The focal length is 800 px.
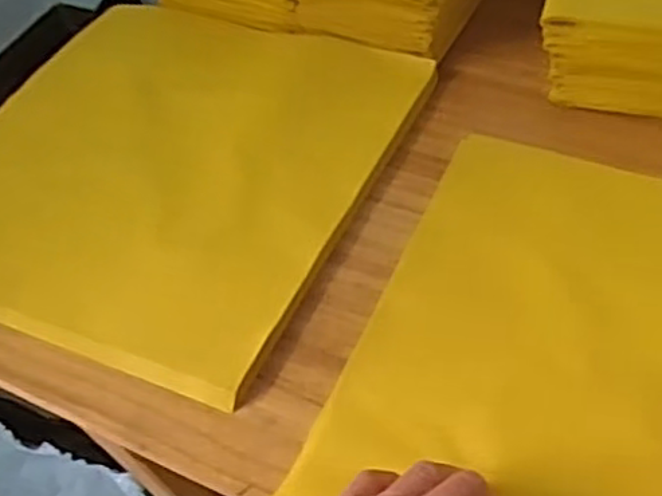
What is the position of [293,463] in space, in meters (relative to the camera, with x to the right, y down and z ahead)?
(-0.020, 0.119, 0.450)

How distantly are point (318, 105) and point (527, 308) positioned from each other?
0.239 meters

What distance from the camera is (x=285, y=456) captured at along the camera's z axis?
452 mm

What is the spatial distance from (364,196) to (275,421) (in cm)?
17.1

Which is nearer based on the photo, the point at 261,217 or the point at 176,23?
the point at 261,217

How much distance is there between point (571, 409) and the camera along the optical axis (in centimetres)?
43.7

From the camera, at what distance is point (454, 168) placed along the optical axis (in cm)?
54.0

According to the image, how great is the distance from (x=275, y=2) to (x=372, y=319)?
29.4cm

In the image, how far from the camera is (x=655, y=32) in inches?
19.17

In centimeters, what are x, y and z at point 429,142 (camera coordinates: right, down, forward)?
(7.2, -7.7, 58.0)

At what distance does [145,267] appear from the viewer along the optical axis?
544 mm

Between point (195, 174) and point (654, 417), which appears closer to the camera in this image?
point (654, 417)

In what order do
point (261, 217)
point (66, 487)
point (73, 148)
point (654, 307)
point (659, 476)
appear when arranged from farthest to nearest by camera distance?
point (66, 487), point (73, 148), point (261, 217), point (654, 307), point (659, 476)

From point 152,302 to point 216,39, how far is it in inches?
10.30

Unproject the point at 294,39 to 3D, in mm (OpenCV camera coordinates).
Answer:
(-28, -171, 667)

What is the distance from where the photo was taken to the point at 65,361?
1.707 feet

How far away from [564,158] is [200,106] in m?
0.286

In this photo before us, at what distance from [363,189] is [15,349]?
24.4 cm

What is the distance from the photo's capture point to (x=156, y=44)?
2.247ft

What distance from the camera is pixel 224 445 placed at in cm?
46.4

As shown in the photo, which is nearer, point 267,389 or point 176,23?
point 267,389

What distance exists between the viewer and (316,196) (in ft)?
1.846

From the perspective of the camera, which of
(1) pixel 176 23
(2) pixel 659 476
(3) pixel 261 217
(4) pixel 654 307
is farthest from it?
(1) pixel 176 23
